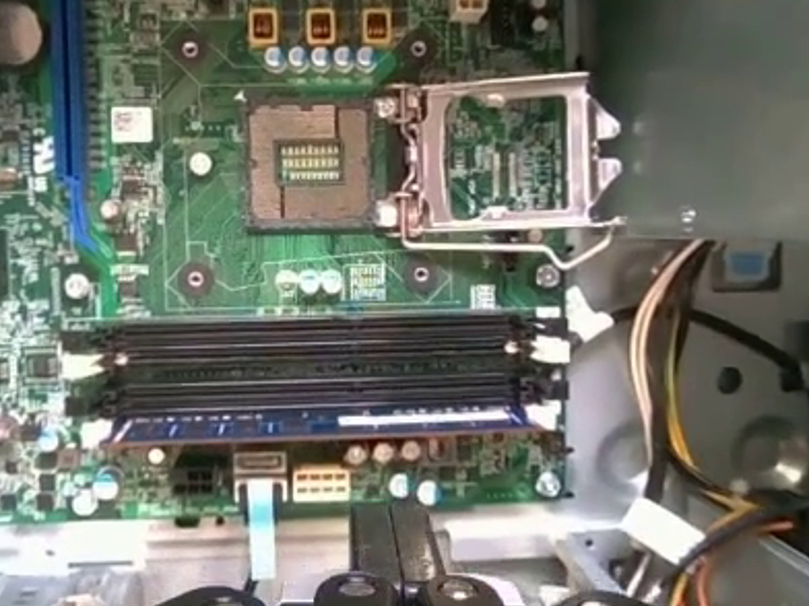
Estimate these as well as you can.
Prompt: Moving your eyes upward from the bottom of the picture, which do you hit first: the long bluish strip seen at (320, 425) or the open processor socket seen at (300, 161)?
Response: The long bluish strip.

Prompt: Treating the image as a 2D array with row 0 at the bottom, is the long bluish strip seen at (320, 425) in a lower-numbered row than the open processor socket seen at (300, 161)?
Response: Yes.

